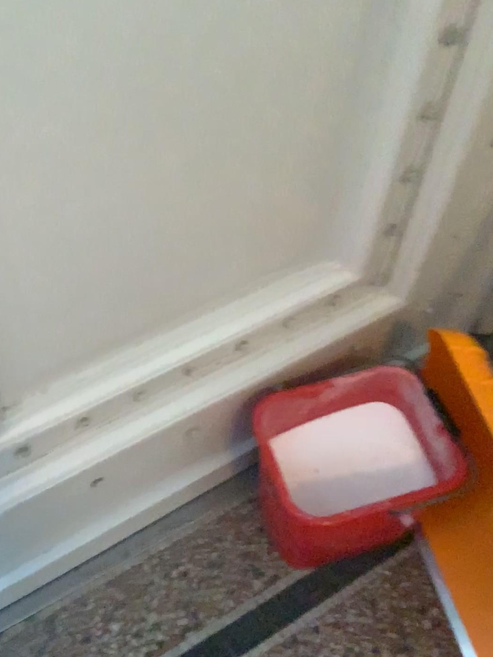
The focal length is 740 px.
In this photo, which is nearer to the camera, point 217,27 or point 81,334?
point 217,27

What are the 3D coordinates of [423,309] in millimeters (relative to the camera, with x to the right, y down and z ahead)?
(333, -36, 1407)

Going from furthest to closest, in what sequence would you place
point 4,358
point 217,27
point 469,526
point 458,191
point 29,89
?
point 469,526
point 458,191
point 4,358
point 217,27
point 29,89

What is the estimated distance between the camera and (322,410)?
125cm

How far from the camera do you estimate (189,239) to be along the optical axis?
0.89m

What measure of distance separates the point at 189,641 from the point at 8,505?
400 millimetres

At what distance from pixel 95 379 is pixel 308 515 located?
390mm

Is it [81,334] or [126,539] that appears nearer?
[81,334]

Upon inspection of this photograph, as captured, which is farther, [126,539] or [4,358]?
[126,539]

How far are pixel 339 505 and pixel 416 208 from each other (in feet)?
1.53

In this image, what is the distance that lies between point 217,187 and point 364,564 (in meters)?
0.78

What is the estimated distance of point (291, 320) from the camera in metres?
1.15

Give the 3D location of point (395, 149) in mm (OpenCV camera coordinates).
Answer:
(194, -234, 972)

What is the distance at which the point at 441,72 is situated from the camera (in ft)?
3.05

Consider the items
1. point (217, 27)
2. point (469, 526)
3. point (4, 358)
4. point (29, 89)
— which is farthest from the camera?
point (469, 526)

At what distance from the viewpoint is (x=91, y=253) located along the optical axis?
2.64ft

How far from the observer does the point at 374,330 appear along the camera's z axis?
1.36 meters

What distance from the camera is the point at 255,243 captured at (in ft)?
3.19

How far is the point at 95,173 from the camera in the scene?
73cm

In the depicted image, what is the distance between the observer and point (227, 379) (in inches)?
44.6

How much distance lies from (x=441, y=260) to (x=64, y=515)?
2.49ft

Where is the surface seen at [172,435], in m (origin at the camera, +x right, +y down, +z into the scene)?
(-0.12, 0.17, 1.18)

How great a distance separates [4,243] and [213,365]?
452mm
